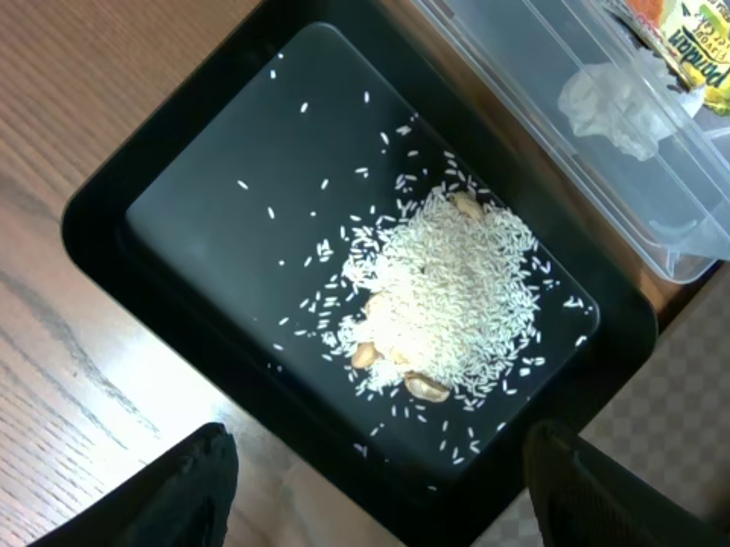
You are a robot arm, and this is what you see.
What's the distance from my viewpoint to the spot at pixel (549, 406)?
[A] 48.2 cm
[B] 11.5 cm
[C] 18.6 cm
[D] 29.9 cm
D
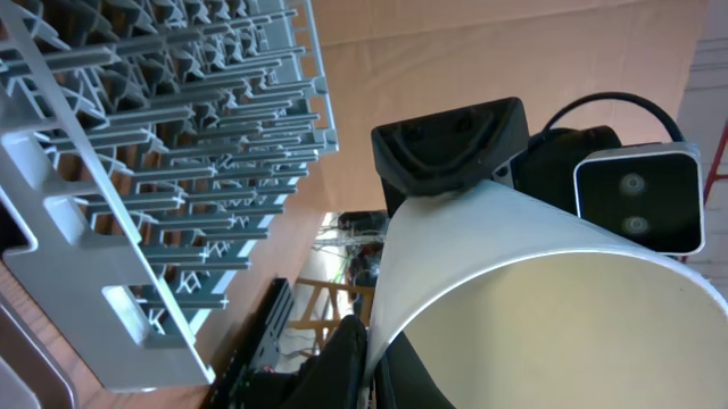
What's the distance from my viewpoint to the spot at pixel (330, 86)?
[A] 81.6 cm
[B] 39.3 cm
A
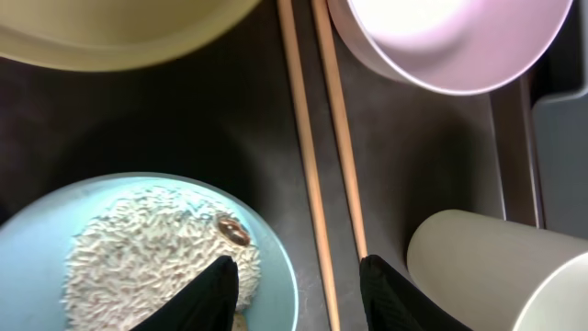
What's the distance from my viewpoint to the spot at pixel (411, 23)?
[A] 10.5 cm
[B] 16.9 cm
B
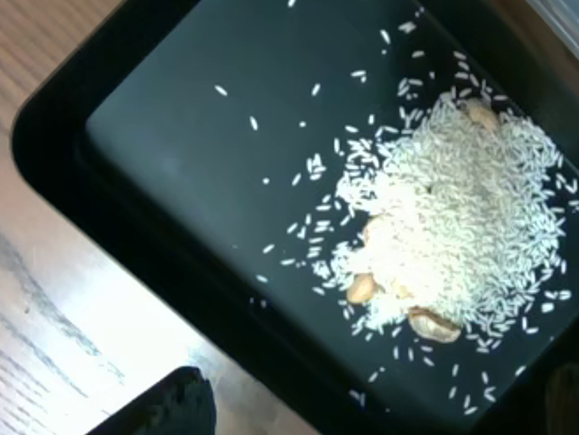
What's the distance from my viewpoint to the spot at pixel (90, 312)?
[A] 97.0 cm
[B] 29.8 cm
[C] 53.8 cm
B
